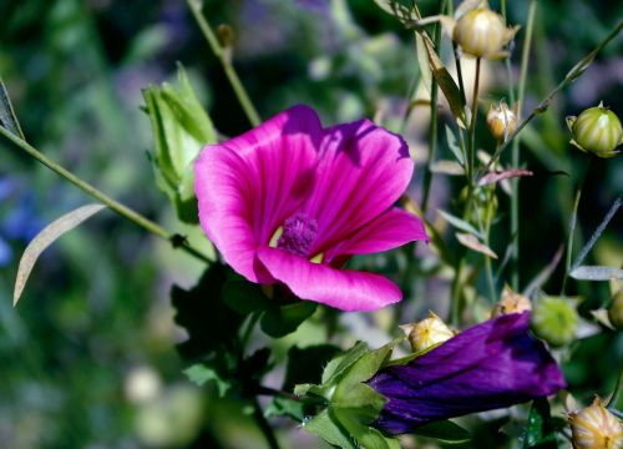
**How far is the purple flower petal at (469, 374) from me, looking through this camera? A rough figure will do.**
22 centimeters

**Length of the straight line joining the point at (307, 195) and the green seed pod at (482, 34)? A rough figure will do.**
7 centimeters

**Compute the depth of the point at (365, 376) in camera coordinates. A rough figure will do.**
23 centimeters

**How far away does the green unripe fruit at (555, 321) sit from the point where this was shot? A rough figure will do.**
20 centimeters

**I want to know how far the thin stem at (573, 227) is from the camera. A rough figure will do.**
23 centimeters

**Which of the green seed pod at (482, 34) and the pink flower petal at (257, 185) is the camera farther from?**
The pink flower petal

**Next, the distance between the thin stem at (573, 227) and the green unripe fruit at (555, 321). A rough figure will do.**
3 centimeters

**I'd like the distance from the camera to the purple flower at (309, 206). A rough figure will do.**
27 centimeters

